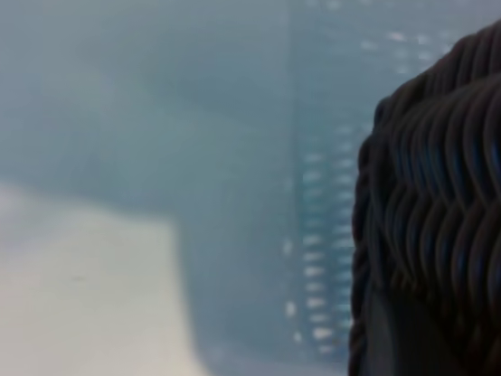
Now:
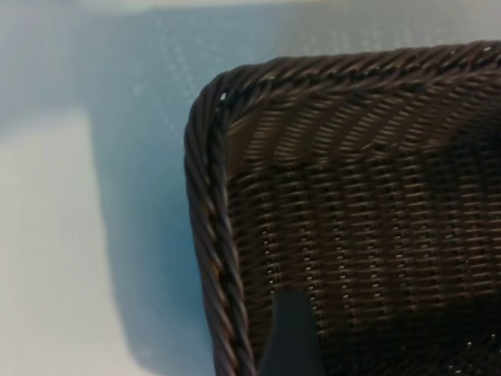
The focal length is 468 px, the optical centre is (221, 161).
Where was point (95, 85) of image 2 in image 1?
out of view
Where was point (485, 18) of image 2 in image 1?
out of view
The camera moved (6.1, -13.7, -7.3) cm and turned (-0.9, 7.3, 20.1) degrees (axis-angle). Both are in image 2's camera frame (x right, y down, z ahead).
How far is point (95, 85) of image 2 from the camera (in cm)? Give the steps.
Match in image 1: out of view, so can't triangulate
Estimated depth ≈ 20.1 cm
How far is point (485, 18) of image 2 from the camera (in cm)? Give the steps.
Match in image 1: out of view, so can't triangulate
Estimated depth ≈ 27.4 cm
